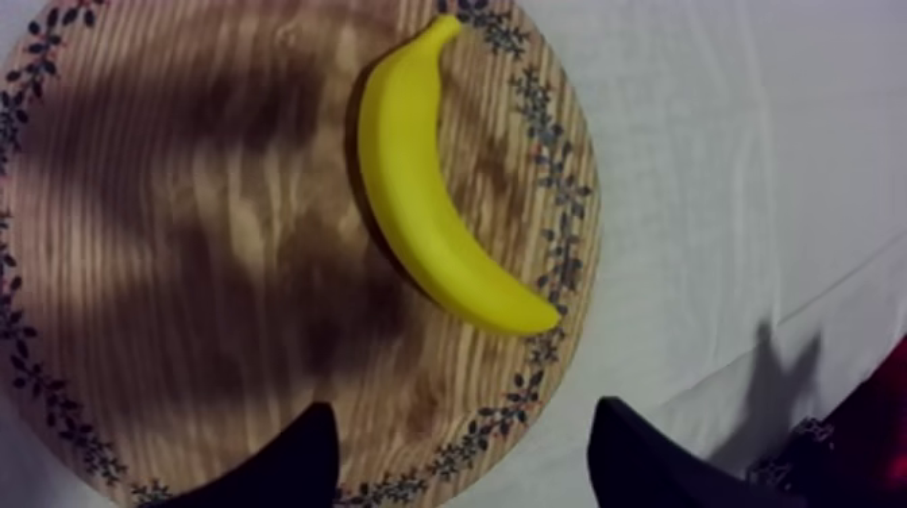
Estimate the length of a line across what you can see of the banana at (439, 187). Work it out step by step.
True size ≈ 13.2 cm
Edge pixels: (393, 52), (488, 330)
Size in pixels = √((488 - 393)² + (330 - 52)²) = 294 px
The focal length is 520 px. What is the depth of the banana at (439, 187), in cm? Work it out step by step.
Depth = focal length × true size / size in pixels = 520 × 13.2 / 294 = 23.3 cm
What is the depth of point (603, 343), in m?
0.289
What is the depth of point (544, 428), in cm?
28.5
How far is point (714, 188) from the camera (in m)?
0.303
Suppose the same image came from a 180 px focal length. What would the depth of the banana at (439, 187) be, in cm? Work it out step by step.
Depth = focal length × true size / size in pixels = 180 × 13.2 / 294 = 8.1 cm
